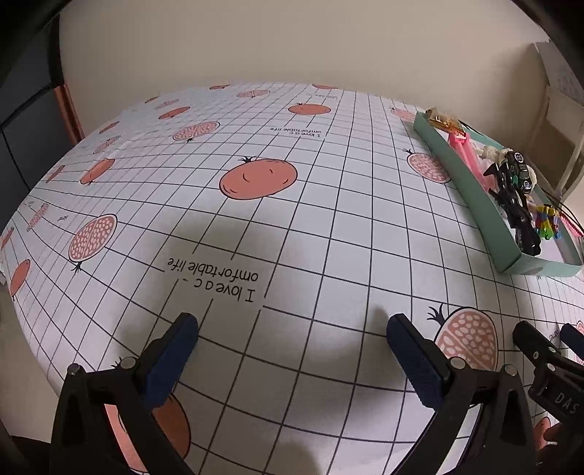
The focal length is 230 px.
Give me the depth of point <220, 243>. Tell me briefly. Around 14.8 centimeters.
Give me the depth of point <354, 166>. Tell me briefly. Around 20.4 centimeters.
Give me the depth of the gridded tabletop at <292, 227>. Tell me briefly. Around 15.6 centimeters.
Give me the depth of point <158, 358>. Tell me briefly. Around 6.6 centimeters.
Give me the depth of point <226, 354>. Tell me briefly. Around 10.4 centimeters.
